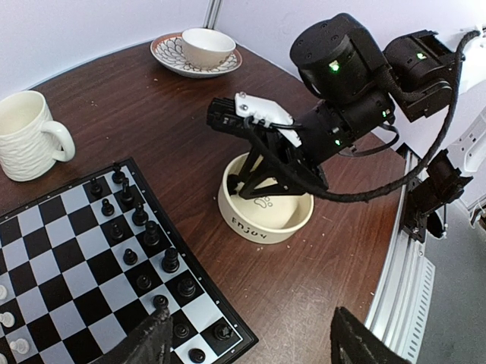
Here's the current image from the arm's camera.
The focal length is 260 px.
The fingertips would come level with the mug located at (34, 140) after a forward move of 6.7 inches.
The forward distance from the fingertips along the gripper's pointing direction to the board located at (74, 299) is 2.8 inches.
In its own frame, the gripper should go toward the mug located at (34, 140) by 10.5 inches left and 1.8 inches up.
Compared with the jaws, the board is off to the left.
